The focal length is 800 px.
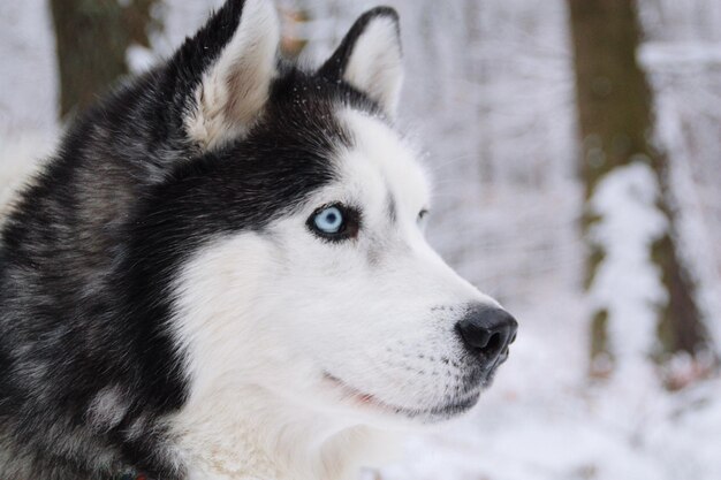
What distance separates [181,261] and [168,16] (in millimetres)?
4339

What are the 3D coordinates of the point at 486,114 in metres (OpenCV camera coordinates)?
(2.09, -2.08, 13.29)

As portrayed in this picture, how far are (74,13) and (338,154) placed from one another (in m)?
2.66

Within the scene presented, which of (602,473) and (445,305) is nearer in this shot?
(445,305)

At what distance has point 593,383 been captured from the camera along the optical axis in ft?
22.9

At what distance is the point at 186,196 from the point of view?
2107 millimetres

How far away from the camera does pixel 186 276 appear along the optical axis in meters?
2.02

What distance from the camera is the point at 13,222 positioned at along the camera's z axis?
2.22m

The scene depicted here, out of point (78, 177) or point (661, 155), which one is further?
point (661, 155)

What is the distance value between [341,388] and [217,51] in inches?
36.1

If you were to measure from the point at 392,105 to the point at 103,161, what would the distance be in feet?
3.87

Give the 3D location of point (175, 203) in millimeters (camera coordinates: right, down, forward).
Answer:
(-485, -97, 2098)

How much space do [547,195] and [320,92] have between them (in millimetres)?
12438

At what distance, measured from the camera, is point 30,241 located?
217 centimetres

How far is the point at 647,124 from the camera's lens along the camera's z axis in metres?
7.70

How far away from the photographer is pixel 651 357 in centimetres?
720

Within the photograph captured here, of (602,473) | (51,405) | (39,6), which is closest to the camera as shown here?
(51,405)

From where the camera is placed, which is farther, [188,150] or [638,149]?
[638,149]

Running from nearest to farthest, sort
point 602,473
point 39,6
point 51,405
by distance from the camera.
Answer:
point 51,405, point 602,473, point 39,6

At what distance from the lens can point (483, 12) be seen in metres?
14.3

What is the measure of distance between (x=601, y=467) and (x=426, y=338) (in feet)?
9.81

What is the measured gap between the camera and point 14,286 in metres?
2.13

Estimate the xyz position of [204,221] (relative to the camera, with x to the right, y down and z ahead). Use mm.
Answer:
(-405, -48, 2078)
